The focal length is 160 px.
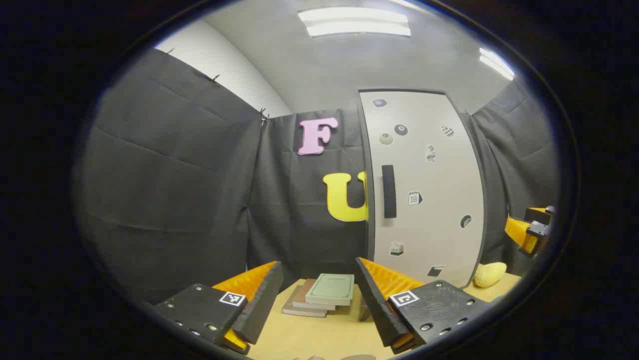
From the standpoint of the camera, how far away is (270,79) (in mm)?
2030

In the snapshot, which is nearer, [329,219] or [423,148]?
[423,148]

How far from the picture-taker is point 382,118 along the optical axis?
0.463 meters

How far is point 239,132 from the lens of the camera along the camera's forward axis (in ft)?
3.471

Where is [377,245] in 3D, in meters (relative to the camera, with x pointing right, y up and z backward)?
(0.160, -0.194, -0.374)

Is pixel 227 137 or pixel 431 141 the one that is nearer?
pixel 431 141

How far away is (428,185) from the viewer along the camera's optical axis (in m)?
0.360

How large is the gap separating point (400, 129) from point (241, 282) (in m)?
0.544

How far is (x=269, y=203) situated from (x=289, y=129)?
0.706 metres

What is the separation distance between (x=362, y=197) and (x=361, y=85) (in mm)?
2280

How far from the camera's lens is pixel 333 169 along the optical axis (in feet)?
3.373

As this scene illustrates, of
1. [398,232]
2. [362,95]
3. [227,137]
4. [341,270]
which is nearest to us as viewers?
[398,232]

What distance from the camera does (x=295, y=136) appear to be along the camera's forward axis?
1.208 meters

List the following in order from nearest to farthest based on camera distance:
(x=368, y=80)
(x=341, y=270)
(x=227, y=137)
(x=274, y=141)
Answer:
(x=341, y=270) → (x=227, y=137) → (x=274, y=141) → (x=368, y=80)

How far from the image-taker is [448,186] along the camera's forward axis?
13.03 inches

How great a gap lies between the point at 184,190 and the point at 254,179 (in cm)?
57.1

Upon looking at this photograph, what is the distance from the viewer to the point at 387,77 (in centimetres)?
178.2

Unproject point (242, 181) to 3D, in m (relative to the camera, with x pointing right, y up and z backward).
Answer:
(-0.532, 0.003, -1.045)

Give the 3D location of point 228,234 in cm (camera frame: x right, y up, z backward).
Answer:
(-55.7, -37.2, -83.2)

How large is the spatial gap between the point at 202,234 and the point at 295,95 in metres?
2.806

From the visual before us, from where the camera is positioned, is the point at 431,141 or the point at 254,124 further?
the point at 254,124

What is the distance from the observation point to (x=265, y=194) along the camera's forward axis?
1.069 metres

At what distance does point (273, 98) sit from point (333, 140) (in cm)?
184.5
